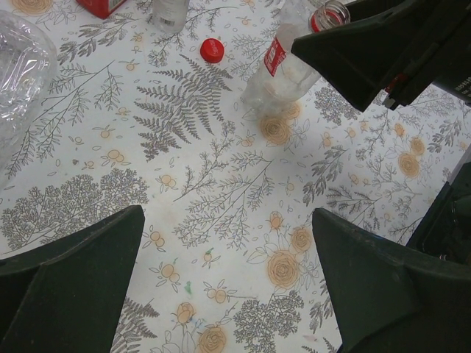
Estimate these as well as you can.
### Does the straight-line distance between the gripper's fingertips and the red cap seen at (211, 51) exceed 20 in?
No

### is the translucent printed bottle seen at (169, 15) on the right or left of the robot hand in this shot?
Left

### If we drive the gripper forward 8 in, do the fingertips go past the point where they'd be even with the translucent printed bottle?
No

